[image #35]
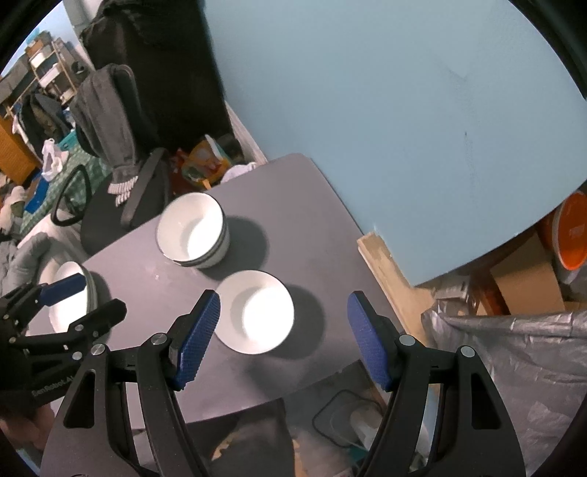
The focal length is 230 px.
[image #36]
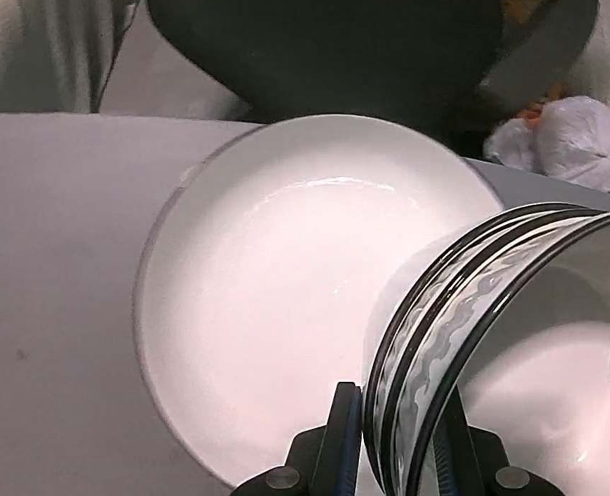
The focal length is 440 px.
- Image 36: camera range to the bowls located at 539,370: 12.3 cm
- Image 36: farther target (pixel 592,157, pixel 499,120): pixel 592,157
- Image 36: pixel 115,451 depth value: 20.3 cm
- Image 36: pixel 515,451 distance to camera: 12.1 cm
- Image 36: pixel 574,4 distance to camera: 35.2 cm
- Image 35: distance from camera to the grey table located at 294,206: 38.3 cm
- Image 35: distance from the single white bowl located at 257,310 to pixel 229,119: 107.4 cm
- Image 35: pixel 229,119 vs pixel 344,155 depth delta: 75.1 cm
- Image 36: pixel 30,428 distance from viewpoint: 20.0 cm
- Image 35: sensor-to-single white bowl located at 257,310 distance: 31.7 cm
